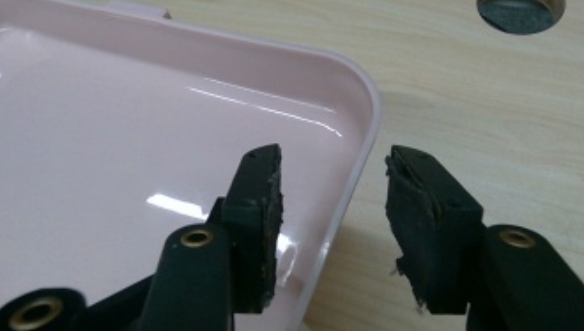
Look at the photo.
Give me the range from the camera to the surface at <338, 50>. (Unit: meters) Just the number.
0.247

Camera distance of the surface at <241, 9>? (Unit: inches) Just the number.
11.0

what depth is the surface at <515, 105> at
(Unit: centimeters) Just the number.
20.9

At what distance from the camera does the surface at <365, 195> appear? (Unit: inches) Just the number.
8.2

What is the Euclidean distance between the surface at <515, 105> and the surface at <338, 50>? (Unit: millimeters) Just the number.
110

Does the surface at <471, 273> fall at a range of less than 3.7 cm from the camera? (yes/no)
no

